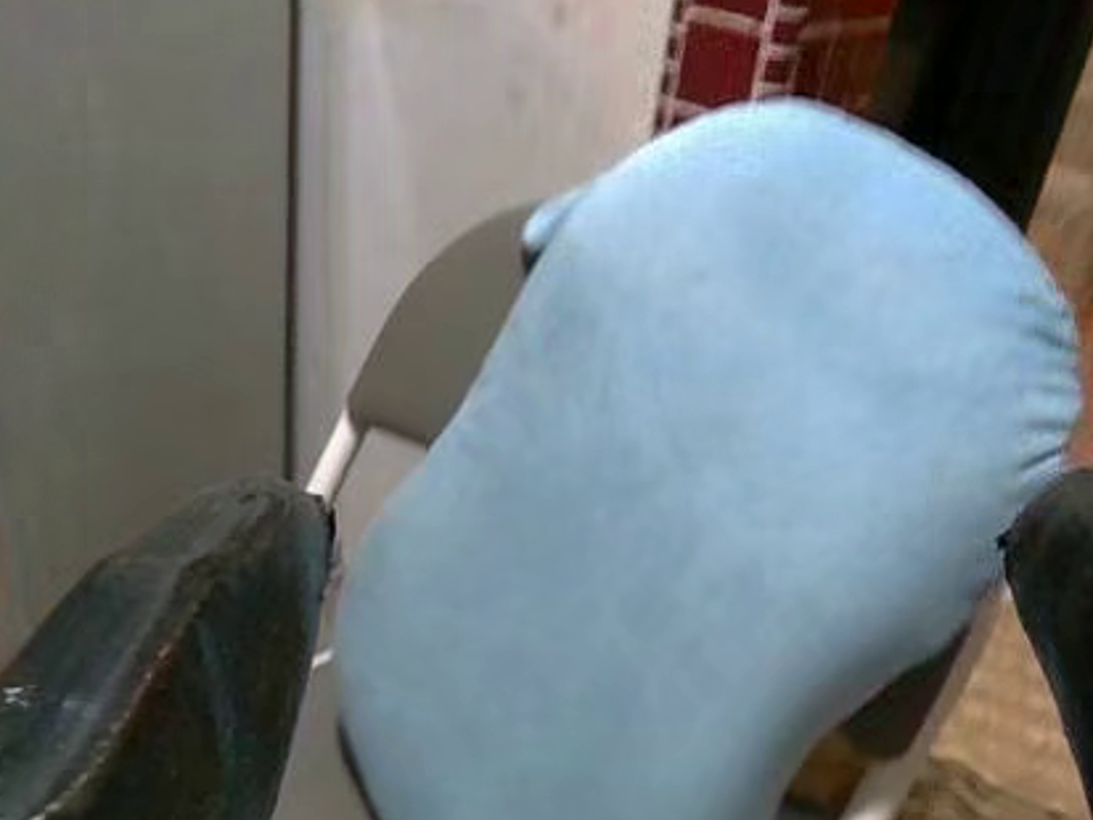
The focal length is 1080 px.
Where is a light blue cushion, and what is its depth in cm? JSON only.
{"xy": [715, 501], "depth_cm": 49.2}
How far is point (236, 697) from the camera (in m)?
0.078
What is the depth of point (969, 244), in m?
0.474
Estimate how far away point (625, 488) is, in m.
0.517
